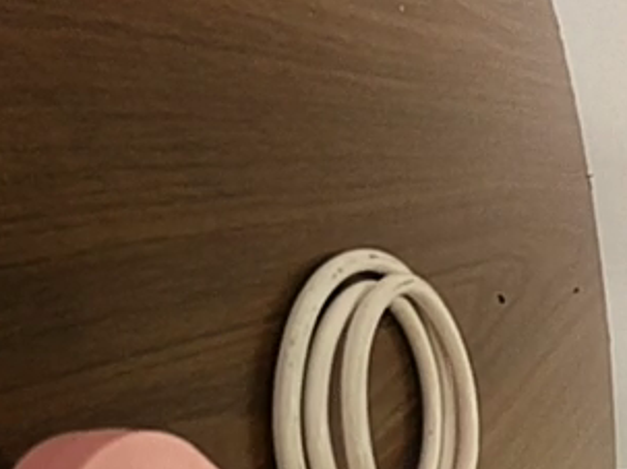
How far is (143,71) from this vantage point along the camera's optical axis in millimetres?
144

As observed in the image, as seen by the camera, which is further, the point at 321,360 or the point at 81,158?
the point at 321,360

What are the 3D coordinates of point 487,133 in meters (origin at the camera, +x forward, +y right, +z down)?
(0.319, 0.081, -0.048)

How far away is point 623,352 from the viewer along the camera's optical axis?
24.75 inches

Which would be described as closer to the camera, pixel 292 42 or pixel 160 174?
pixel 160 174

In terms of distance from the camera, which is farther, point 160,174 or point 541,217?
point 541,217

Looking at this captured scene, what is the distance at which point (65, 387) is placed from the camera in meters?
0.12

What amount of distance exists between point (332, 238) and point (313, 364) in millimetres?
40

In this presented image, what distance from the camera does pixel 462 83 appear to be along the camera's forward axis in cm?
30.2

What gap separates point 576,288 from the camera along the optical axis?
1.425ft

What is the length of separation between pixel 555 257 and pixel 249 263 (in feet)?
0.93

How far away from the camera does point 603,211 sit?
2.044ft

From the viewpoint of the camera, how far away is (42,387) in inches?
4.46

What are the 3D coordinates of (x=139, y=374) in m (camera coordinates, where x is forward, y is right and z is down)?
(0.133, -0.034, 0.028)

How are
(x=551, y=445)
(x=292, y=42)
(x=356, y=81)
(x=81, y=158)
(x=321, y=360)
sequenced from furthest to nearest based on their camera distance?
(x=551, y=445) → (x=356, y=81) → (x=292, y=42) → (x=321, y=360) → (x=81, y=158)

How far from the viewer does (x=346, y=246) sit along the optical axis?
0.20 metres

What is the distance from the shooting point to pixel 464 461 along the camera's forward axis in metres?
0.23

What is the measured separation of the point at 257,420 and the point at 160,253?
0.05 m

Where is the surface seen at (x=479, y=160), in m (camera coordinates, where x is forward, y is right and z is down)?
(0.304, 0.073, -0.034)

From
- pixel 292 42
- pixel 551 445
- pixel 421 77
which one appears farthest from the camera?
pixel 551 445

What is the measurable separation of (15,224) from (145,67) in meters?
0.05

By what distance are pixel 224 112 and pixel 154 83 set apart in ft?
0.07

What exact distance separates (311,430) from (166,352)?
0.05m
